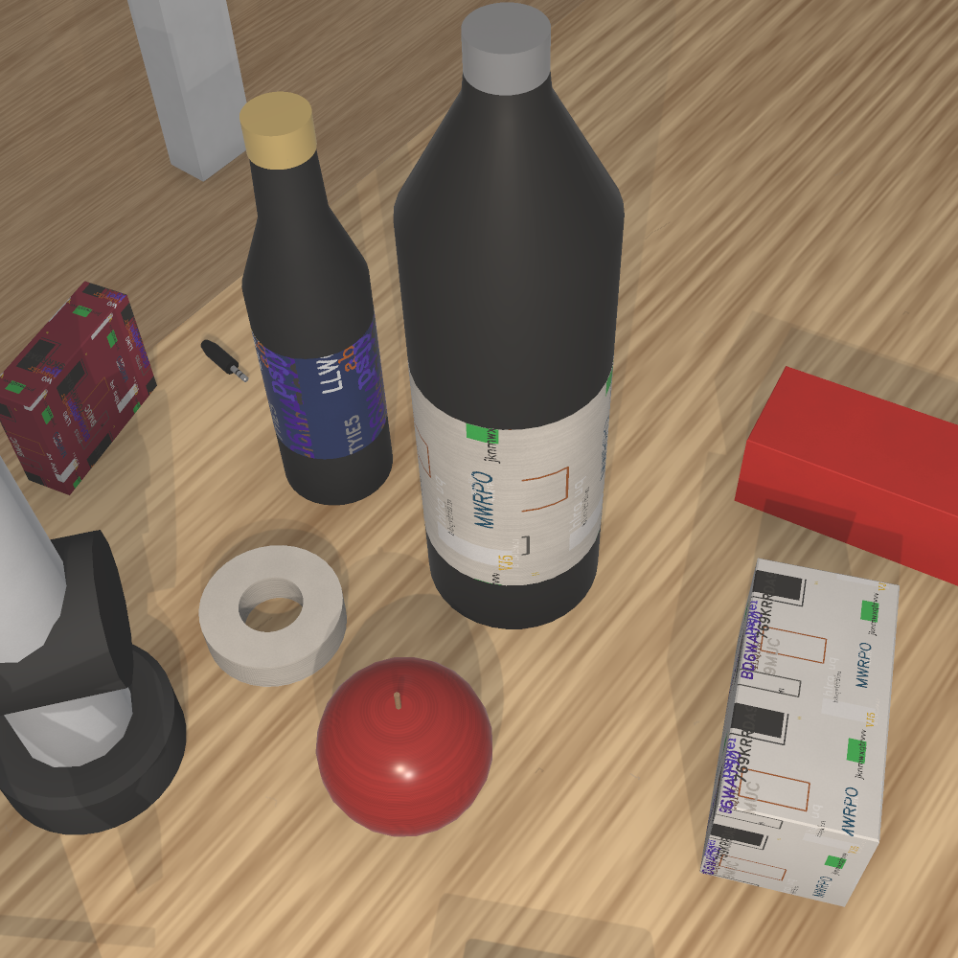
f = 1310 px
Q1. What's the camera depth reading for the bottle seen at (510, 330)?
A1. 48.7 cm.

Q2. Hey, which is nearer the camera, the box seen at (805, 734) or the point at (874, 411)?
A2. The box seen at (805, 734).

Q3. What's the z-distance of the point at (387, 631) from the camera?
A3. 65.6 cm.

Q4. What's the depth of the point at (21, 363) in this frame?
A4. 67.4 cm.

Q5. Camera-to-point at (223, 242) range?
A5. 209.2 cm.

